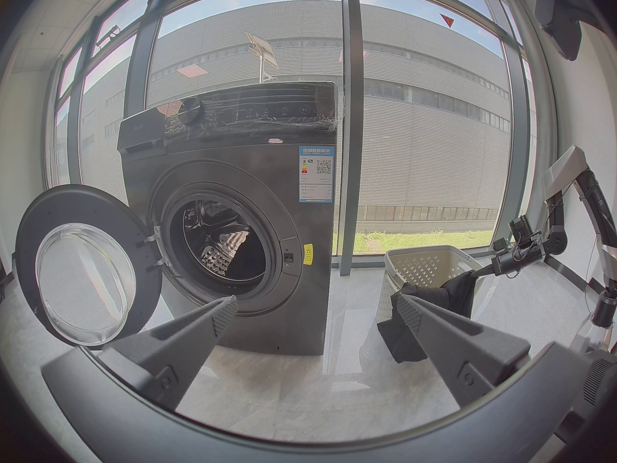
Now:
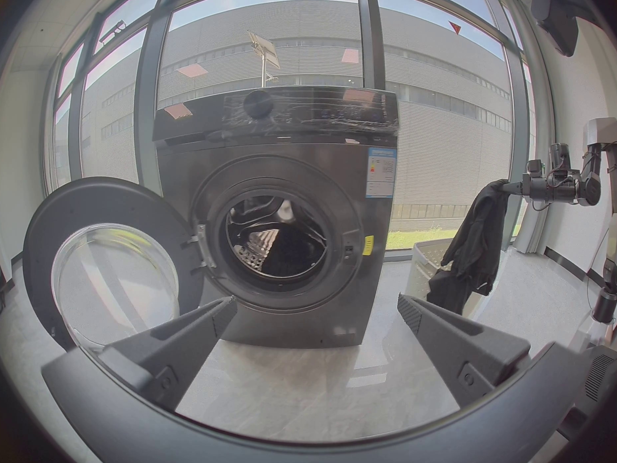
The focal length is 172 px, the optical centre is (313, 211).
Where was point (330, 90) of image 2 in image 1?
[257, 88]
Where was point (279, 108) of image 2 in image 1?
[208, 112]
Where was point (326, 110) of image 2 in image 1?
[250, 110]
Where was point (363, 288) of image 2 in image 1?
[311, 298]
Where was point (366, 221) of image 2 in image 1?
[303, 228]
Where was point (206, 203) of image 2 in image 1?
[159, 206]
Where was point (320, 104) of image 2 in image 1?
[245, 104]
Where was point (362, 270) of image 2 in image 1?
[307, 279]
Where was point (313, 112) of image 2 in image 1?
[238, 113]
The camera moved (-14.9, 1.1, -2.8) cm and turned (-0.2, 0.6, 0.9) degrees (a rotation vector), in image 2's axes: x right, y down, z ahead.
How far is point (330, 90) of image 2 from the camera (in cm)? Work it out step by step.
In image 1: (257, 88)
Lens distortion: too large to triangulate
Depth by eye ~ 30.7 cm
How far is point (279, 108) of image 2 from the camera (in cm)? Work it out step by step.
In image 1: (208, 112)
Lens distortion: too large to triangulate
Depth by eye ~ 31.0 cm
